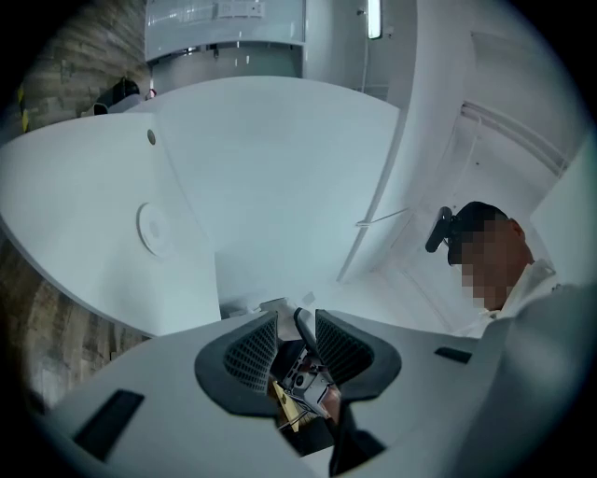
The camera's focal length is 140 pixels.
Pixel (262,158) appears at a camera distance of 21.7 in.
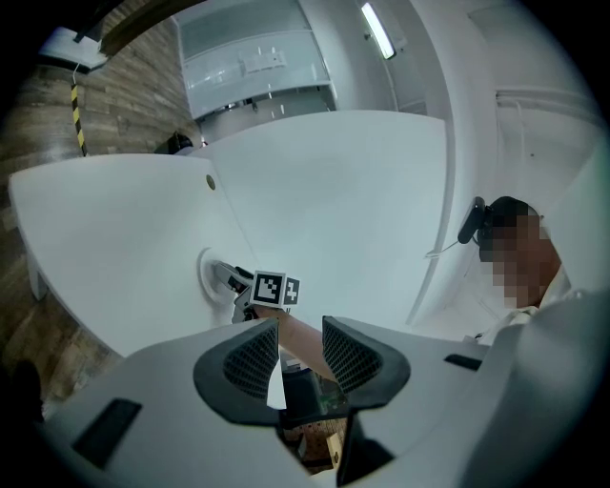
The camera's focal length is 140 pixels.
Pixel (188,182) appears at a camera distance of 12.5 in.
